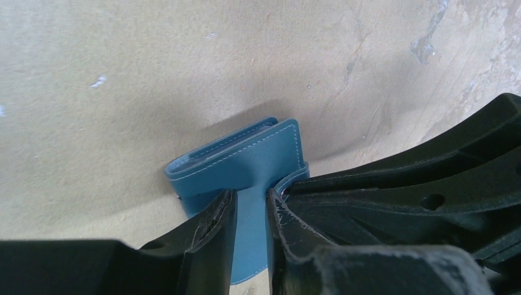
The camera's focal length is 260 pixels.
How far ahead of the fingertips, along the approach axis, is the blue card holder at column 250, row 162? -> 1.3 centimeters
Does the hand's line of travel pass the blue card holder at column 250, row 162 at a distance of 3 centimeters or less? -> yes
